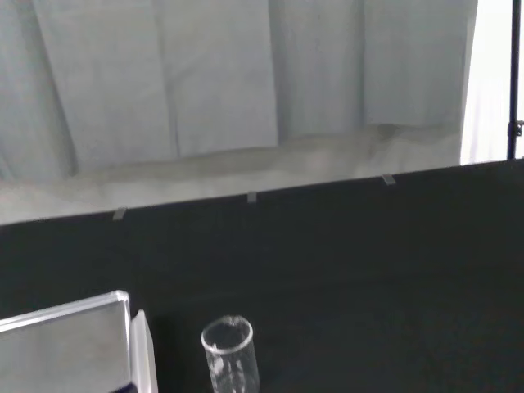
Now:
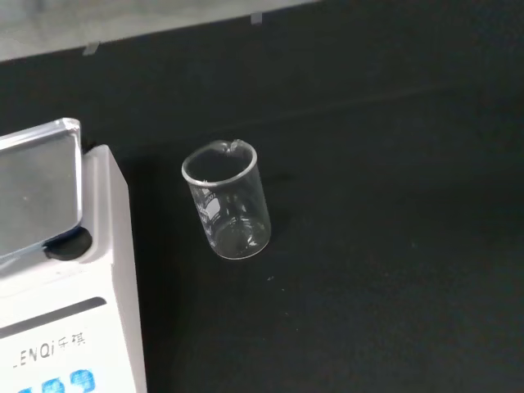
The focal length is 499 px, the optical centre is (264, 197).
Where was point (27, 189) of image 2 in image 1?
[91, 348]
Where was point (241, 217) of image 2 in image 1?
[238, 373]
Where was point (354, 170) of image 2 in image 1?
[320, 337]
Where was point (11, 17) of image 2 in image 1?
[50, 176]
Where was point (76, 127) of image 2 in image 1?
[125, 298]
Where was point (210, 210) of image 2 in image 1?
[217, 368]
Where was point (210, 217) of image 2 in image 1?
[217, 373]
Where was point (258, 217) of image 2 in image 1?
[251, 374]
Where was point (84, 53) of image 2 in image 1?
[114, 217]
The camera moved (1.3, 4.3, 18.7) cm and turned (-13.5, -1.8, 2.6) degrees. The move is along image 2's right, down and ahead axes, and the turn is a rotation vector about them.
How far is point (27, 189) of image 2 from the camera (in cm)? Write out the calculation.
Same point in image 1: (91, 348)
Lens distortion: small
Without the rotation = (91, 348) rotated by (13.5, 1.8, -2.6) degrees = (119, 232)
Shift in x = 119 - 27 = 92 px
Pixels from centre = 119 - 264 = -145 px
Depth = (focal length * move right - pixels from centre * move ahead) / shift = (499 * 1.3 - (-145) * 18.7) / 92 = (648.7 - (-2711.5)) / 92 = 3360.2 / 92 = 36.5 cm
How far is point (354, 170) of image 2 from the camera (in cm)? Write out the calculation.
Same point in image 1: (320, 337)
Lens distortion: small
Without the rotation = (320, 337) rotated by (13.5, 1.8, -2.6) degrees = (337, 213)
Shift in y = 213 - 170 = 43 px
Pixels from centre = 213 - 197 = 16 px
Depth = (focal length * move down - pixels from centre * move ahead) / shift = (499 * 4.3 - 16 * 18.7) / 43 = (2145.7 - 299.2) / 43 = 1846.5 / 43 = 42.9 cm
